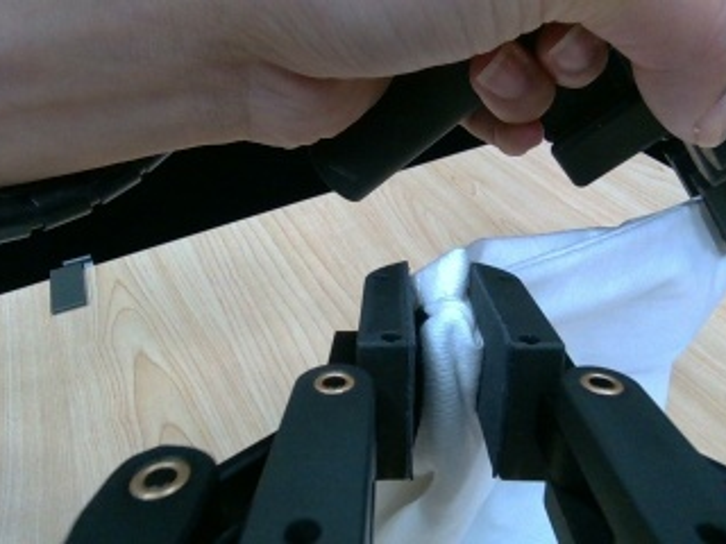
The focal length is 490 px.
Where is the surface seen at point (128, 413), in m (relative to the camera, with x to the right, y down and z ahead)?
(-0.128, 0.078, 0.275)

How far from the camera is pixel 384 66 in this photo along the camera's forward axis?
6.8 cm

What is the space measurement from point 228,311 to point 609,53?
0.907ft

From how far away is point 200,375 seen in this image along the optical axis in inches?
11.49

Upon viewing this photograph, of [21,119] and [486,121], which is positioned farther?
[486,121]

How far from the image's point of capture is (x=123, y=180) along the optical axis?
0.289ft

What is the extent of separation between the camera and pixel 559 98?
11.4cm

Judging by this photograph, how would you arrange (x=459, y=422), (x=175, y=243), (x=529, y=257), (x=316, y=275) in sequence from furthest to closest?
(x=175, y=243)
(x=316, y=275)
(x=529, y=257)
(x=459, y=422)

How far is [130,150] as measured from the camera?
0.266ft

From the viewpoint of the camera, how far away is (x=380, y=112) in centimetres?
10.3

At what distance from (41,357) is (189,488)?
0.955 ft

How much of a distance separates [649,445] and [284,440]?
5.4 centimetres

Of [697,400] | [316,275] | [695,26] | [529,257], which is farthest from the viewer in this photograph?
[316,275]

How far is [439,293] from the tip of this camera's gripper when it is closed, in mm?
11

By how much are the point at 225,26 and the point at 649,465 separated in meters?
0.082

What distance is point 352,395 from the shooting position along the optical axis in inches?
3.33

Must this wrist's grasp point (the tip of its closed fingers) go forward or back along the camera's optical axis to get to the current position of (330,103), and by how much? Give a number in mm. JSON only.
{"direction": "back", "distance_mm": 29}

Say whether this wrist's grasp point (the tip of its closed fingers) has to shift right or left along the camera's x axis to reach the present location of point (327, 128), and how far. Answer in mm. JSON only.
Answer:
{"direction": "left", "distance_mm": 21}

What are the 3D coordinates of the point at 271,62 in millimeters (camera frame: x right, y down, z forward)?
(-13, -30, 72)

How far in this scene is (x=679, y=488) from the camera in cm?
6.1

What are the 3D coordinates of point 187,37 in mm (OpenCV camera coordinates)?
(-23, -31, 67)

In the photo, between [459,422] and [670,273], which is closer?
[459,422]

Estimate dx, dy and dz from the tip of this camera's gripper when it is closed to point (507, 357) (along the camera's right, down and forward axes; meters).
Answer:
(0.012, 0.008, -0.020)

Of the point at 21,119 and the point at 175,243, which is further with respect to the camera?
the point at 175,243

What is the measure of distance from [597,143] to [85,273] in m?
0.354

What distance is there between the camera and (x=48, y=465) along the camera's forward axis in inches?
10.01

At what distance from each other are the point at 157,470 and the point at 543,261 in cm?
11.4
